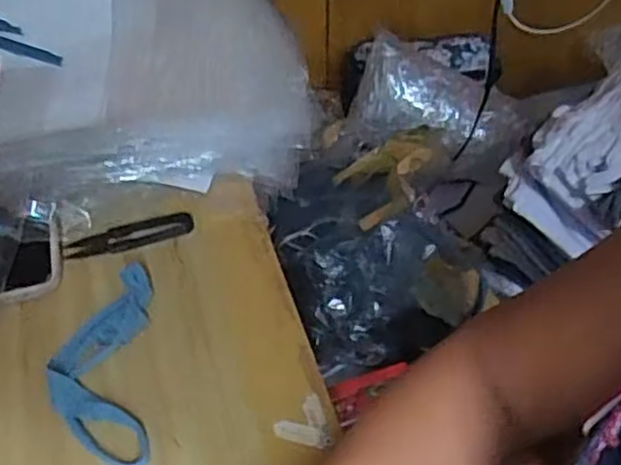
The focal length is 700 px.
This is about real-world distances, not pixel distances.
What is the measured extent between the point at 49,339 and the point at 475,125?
0.701 metres

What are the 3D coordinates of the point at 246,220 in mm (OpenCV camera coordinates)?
(-50, -10, 557)

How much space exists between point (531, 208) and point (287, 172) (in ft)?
1.190

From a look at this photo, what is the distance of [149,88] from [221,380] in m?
0.242

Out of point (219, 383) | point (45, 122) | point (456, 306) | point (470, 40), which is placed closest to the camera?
point (219, 383)

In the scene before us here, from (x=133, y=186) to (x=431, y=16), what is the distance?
0.908 meters

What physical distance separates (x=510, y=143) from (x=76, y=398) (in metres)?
0.765

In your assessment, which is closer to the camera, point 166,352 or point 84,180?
point 166,352

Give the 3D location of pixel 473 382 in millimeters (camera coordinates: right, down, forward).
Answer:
(80, 74, 346)

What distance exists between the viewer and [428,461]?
1.125 feet

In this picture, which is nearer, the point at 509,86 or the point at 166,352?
the point at 166,352

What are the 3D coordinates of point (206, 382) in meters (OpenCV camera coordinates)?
(-0.071, 0.103, 0.479)

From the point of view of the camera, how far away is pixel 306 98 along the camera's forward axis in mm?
604

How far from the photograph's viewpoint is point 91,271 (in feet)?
1.744

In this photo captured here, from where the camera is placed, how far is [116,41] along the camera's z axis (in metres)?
0.593

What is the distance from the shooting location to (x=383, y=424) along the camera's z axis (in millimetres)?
346

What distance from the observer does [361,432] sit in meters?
0.350

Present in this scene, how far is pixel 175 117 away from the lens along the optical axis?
552 mm

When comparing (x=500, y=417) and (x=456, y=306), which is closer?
(x=500, y=417)

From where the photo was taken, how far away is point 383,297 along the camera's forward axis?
0.881 meters

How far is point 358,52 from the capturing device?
1126mm

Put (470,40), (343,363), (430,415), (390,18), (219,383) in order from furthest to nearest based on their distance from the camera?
(390,18) > (470,40) > (343,363) > (219,383) > (430,415)

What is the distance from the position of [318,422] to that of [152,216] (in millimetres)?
215
